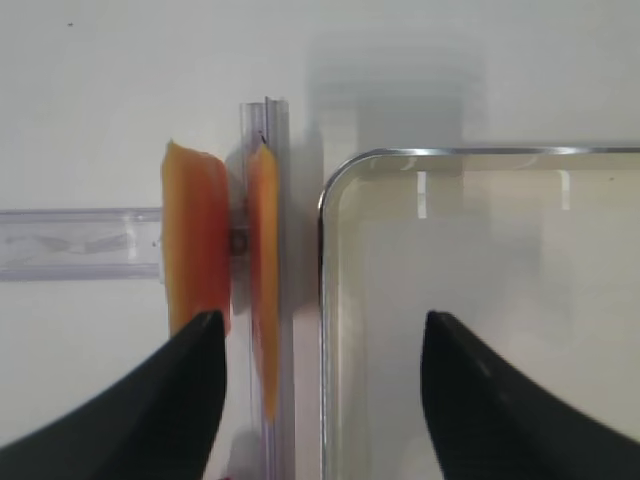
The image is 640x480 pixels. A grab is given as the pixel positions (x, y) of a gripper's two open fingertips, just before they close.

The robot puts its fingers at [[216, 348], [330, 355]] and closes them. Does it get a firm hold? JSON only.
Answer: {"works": true}

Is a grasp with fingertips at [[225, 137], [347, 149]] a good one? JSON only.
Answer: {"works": false, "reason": "off_balance"}

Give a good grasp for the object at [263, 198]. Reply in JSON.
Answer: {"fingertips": [[238, 284], [313, 285]]}

